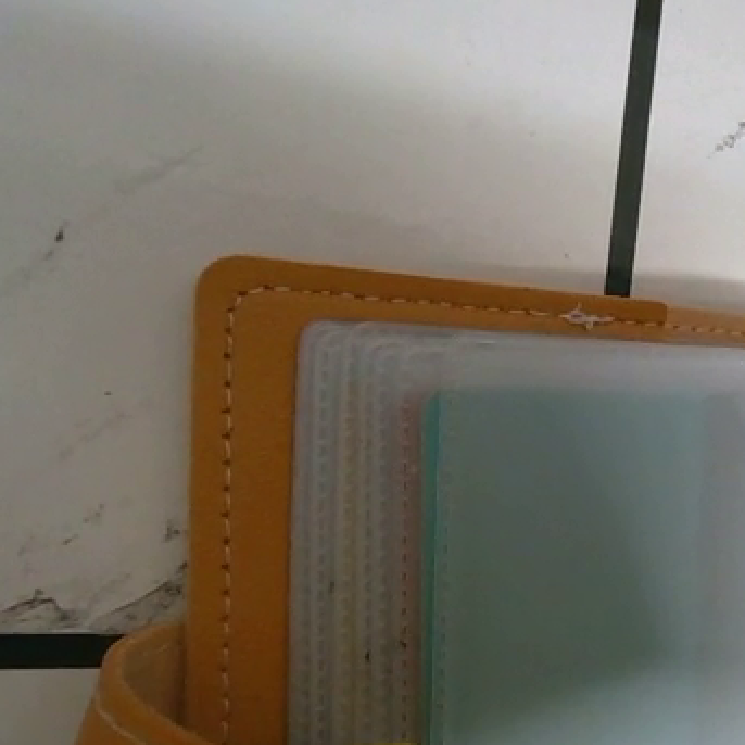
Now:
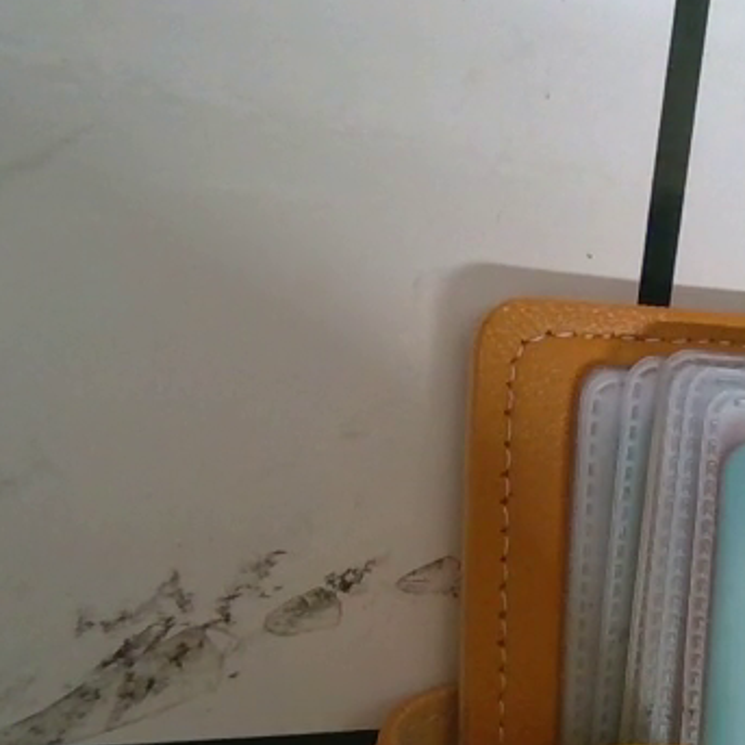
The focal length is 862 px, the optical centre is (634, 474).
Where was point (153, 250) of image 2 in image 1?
[235, 243]
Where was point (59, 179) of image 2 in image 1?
[170, 189]
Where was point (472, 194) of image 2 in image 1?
[474, 207]
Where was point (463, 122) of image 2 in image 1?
[468, 153]
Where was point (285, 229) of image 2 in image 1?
[333, 230]
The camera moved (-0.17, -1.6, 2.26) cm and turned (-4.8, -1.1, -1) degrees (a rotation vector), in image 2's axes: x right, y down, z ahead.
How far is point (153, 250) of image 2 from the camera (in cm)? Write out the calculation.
In image 1: (235, 243)
Lens distortion: small
With the camera's turn undone = (235, 243) rotated by (4.8, 1.1, 1) degrees = (249, 159)
Parallax in x = 249 - 153 = 96 px
Pixels from centre = 249 - 634 = -385 px
Depth = (focal length × move right - pixels from centre × move ahead) / parallax = (862 × (-0.17) - (-385) × 2.26) / 96 = (-146.54 - (-870.1)) / 96 = 723.56 / 96 = 7.5 cm
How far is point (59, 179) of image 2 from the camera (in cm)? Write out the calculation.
In image 1: (170, 189)
Lens distortion: too large to triangulate
Depth by eye ≈ 7.0 cm
